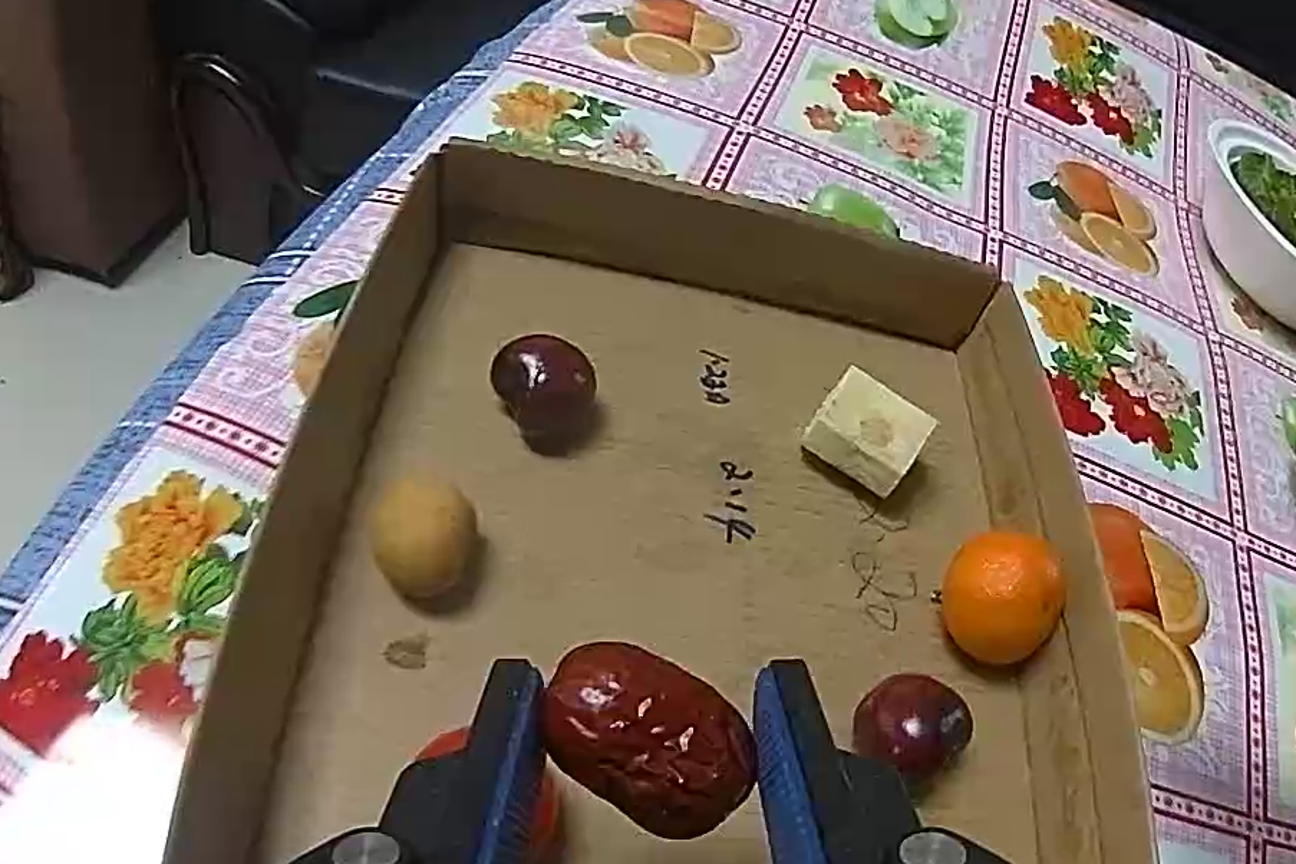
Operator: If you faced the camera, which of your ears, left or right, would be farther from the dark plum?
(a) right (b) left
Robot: a
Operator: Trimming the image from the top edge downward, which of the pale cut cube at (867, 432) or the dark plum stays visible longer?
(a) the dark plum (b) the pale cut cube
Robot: a
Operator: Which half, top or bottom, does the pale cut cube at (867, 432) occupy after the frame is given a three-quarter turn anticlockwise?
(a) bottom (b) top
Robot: a
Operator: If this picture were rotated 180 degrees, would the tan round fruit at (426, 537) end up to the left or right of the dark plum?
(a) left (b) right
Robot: b
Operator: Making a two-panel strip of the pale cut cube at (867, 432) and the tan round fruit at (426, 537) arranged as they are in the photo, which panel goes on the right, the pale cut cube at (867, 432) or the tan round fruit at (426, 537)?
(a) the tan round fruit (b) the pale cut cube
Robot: b
